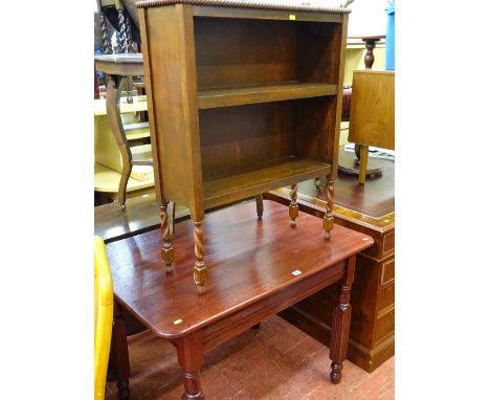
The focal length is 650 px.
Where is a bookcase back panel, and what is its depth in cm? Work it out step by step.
Pixel: (264, 51)
Edge pixels: (196, 51), (337, 51)
Span in pixels = 337 - 196 = 141 px
Physical span ≈ 57.7 cm
Distance from the camera = focal length · physical span / span in pixels = 650 · 57.7 / 141 = 266.0 cm
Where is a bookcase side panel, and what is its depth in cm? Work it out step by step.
Pixel: (174, 101)
Edge pixels: (168, 6), (182, 203)
Span in pixels = √((182 - 168)² + (203 - 6)²) = 197 px
Physical span ≈ 68.5 cm
Distance from the camera = focal length · physical span / span in pixels = 650 · 68.5 / 197 = 226.0 cm
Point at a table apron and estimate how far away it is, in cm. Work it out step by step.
Pixel: (270, 306)
Edge pixels: (203, 340), (347, 264)
Span in pixels = √((347 - 203)² + (340 - 264)²) = 163 px
Physical span ≈ 61.6 cm
Distance from the camera = focal length · physical span / span in pixels = 650 · 61.6 / 163 = 245.6 cm
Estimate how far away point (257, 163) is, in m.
2.81
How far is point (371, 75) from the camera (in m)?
3.12
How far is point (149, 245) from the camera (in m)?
2.78
